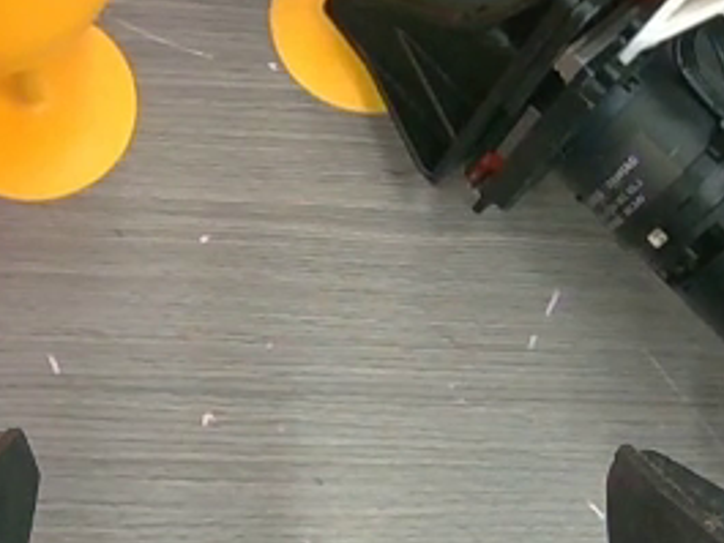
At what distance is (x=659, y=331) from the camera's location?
16.08 inches

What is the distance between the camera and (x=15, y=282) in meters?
0.375

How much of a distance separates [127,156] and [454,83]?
0.122 metres

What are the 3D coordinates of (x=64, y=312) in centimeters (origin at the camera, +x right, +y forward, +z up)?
(-10.5, 37.5, -1.5)

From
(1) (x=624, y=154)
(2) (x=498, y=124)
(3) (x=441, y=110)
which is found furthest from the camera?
(3) (x=441, y=110)

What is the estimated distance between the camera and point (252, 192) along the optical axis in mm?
397

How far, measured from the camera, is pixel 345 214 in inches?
15.77

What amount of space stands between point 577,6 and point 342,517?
18.7cm

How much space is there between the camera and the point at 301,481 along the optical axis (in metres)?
0.374

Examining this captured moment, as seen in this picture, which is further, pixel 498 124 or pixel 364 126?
pixel 364 126

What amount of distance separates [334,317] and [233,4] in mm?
127

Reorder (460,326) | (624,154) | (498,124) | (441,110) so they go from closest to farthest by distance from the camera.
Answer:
(624,154)
(498,124)
(441,110)
(460,326)

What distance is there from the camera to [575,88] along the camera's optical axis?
0.306 meters

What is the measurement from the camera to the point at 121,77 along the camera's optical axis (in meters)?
0.398

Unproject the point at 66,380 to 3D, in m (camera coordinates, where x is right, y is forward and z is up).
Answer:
(-0.103, 0.370, -0.038)

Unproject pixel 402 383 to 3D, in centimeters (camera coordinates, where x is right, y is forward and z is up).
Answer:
(1.5, 38.8, -4.1)

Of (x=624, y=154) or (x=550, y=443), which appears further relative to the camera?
(x=550, y=443)

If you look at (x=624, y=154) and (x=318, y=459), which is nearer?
(x=624, y=154)

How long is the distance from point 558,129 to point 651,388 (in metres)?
0.129

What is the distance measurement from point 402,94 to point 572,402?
5.06 inches

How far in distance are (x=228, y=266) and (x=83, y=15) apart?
0.127 meters

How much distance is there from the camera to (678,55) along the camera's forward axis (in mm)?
330

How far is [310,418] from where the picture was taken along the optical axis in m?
0.380
